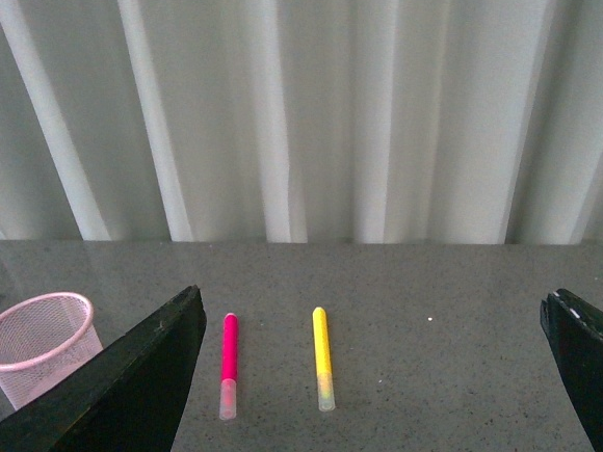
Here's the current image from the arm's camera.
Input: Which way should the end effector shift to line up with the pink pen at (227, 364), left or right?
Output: left
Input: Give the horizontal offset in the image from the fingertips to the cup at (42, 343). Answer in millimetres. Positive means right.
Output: -286
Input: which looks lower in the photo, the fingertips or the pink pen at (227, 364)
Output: the pink pen at (227, 364)
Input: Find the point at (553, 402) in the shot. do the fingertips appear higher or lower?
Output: higher
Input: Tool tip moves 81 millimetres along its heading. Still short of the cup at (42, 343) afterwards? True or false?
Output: true
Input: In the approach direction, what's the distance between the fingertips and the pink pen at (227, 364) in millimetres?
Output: 214
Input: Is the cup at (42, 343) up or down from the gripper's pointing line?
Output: down
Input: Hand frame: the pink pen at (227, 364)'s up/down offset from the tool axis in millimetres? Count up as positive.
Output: -286
